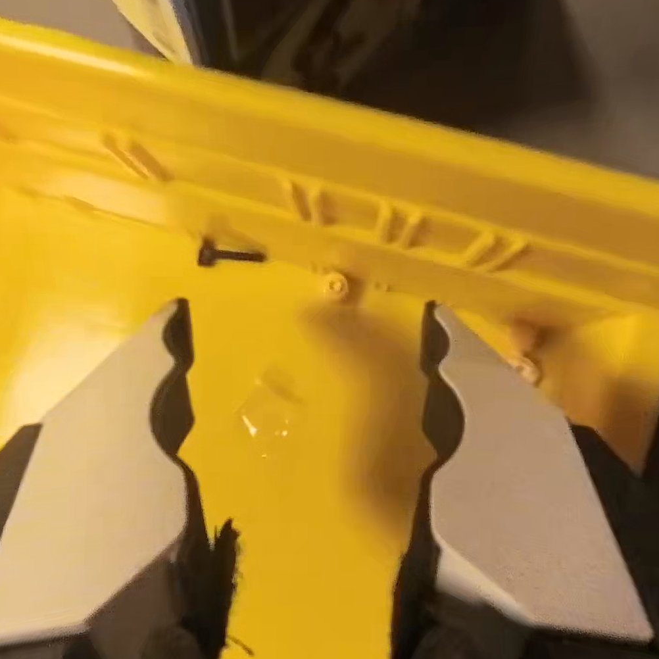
Query: Compute the norm of the vector from the spot at (475, 522) to the small black screw at (229, 255).
1) 7.7 cm 2) 4.2 cm 3) 14.2 cm
Result: 3
Query: What is the depth value of the small black screw at (229, 255)?
1) 19.3 cm 2) 39.8 cm 3) 82.3 cm
Result: 1
Query: For this image, is the spot at (475, 522) less than 10 cm away from the camera?
1) No 2) Yes
Result: 2
Query: What's the distance between the spot at (486, 518) and the spot at (579, 97)?
1) 31.5 cm 2) 17.7 cm
Result: 2
Query: Depth of the spot at (579, 97) from the viewer?
1) 19.7 cm 2) 13.2 cm 3) 8.8 cm 4) 5.9 cm
Result: 1
Query: Which is closer: the spot at (334, 32), the spot at (16, 277)?
1) the spot at (334, 32) 2) the spot at (16, 277)
Result: 1
Query: Estimate the distance from the camera to the spot at (486, 518).
1) 3.4 cm 2) 16.2 cm 3) 7.4 cm
Result: 3
